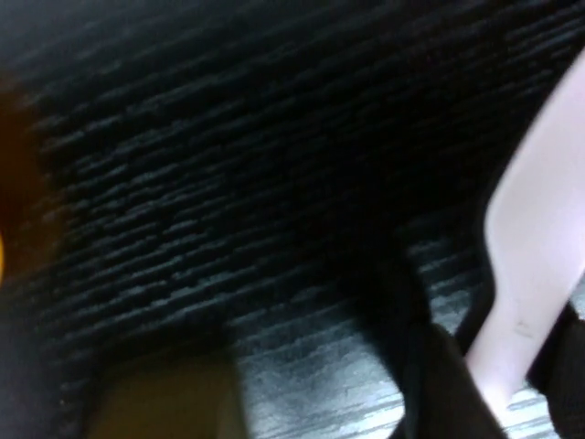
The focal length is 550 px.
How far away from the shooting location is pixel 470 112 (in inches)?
4.41

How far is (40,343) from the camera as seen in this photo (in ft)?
0.422

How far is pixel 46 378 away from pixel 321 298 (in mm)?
68

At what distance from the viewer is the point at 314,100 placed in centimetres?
11.2

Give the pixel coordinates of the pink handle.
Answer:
(535, 275)

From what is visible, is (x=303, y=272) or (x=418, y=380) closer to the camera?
(x=418, y=380)

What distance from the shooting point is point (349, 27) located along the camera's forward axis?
0.358 feet

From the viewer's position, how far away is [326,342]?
12.6 cm

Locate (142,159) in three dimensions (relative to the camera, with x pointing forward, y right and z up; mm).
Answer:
(116, -31, 14)

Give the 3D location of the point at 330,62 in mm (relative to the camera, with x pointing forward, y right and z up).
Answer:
(110, 8, 33)

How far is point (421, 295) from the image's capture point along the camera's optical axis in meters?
0.123

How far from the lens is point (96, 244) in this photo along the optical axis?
0.400ft

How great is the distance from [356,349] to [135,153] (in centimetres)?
6.5

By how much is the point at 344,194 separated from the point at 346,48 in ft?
0.096

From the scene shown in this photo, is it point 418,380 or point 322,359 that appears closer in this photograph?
point 418,380

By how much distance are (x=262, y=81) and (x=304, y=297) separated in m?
0.048

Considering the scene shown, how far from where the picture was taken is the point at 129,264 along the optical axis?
123 mm

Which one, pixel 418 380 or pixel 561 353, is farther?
pixel 561 353
